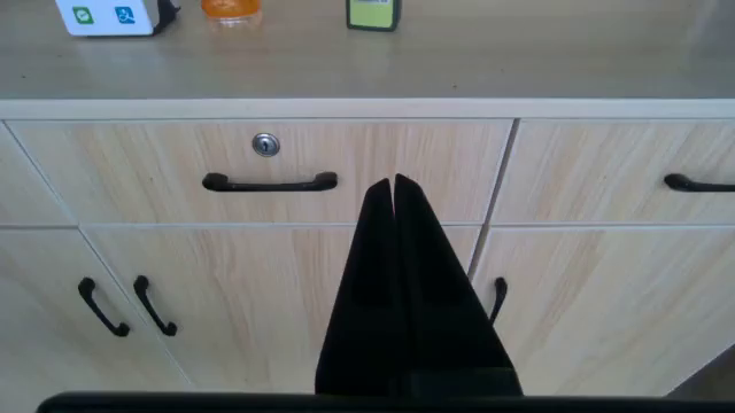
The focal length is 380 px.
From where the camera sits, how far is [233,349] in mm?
452

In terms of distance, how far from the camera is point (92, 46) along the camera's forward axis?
1.020 ft

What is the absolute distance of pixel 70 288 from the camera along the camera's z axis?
38.1 cm

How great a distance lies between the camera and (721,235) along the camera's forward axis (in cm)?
34.5

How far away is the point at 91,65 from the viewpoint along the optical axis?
288mm

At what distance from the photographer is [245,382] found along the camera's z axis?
52.9cm

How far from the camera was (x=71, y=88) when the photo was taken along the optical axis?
263 mm

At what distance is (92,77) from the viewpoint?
275mm
